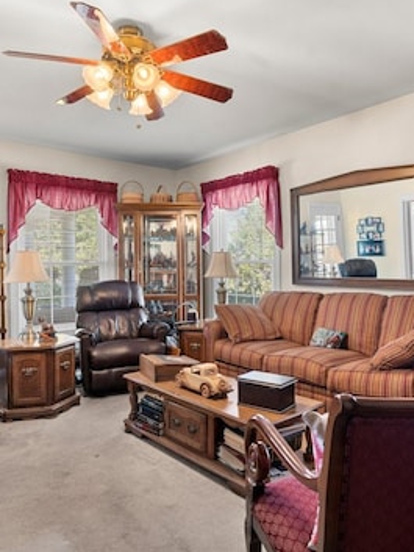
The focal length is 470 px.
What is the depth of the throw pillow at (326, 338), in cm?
387.5
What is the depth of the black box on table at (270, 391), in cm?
245.9
